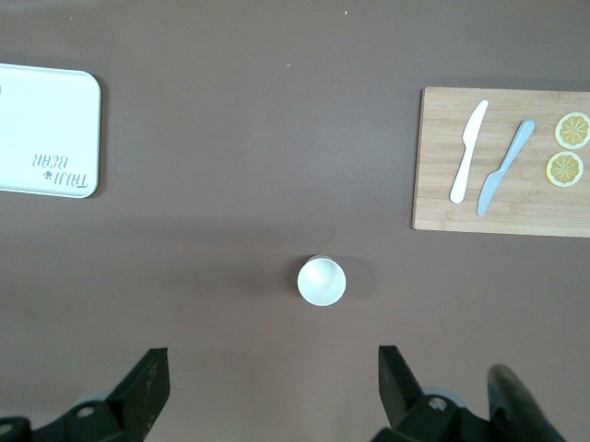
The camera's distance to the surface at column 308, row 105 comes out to 61 centimeters.
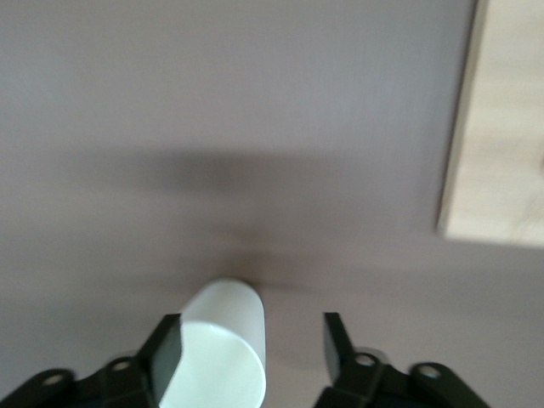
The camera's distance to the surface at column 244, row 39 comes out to 23 centimeters.
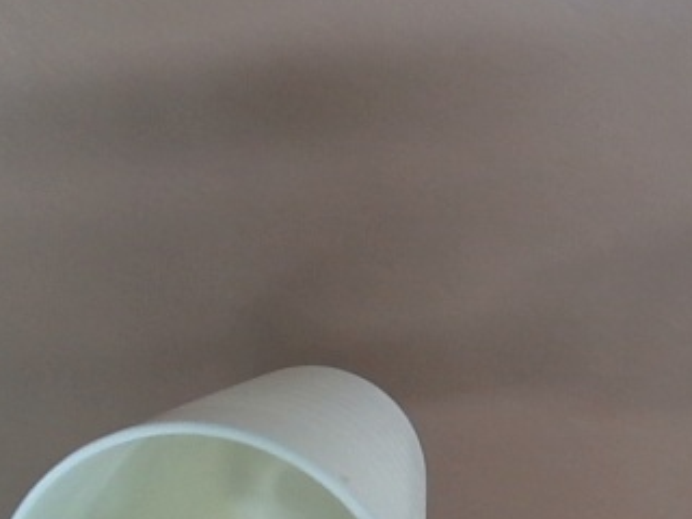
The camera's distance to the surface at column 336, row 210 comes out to 29 centimeters.
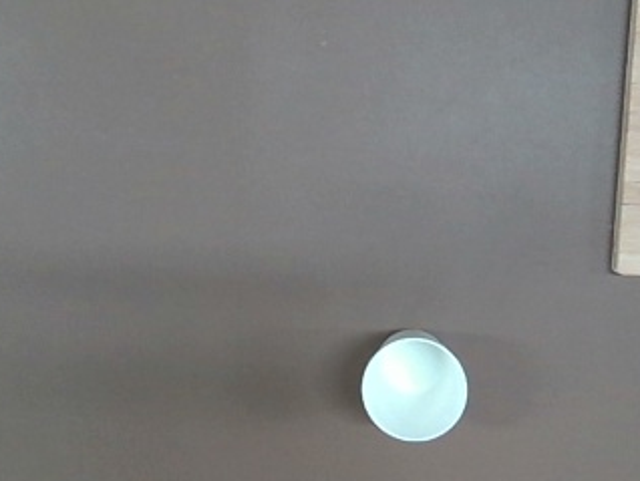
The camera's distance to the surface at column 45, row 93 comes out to 64 centimeters.
